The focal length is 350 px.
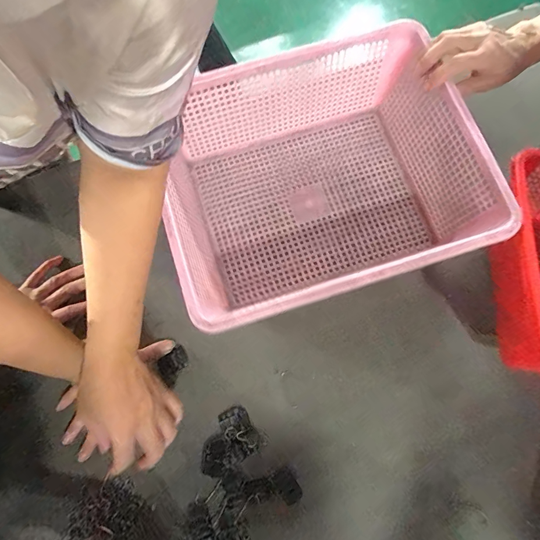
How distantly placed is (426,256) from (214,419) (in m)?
0.333

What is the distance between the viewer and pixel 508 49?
41.7 centimetres

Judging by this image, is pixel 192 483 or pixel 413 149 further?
pixel 413 149

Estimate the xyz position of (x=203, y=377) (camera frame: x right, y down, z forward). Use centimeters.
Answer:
(-9.0, 14.6, 47.0)

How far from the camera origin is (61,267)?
1.670 ft

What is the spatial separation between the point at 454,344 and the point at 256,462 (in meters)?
0.310

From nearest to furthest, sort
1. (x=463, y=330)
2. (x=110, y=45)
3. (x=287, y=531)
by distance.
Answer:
1. (x=110, y=45)
2. (x=287, y=531)
3. (x=463, y=330)

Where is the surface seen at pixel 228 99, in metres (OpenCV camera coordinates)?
(-0.055, -0.230, 0.466)

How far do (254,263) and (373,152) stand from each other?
26.0cm

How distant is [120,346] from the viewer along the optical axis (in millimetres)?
359

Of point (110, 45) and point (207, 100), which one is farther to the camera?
point (207, 100)

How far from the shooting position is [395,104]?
0.524 meters

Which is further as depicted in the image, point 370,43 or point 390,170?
point 390,170

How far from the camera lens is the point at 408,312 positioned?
490 millimetres

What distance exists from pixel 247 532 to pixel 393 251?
413 millimetres

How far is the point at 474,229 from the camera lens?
0.442 meters

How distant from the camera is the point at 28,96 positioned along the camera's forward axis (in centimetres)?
18.5

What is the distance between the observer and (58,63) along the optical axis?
0.622 ft

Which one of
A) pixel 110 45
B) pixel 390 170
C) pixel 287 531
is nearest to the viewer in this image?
pixel 110 45

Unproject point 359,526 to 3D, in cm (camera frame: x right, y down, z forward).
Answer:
(10.8, 31.1, 41.9)

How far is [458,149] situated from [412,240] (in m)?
0.133

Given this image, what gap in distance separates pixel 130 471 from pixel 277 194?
0.426 m

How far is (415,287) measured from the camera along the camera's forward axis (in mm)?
492
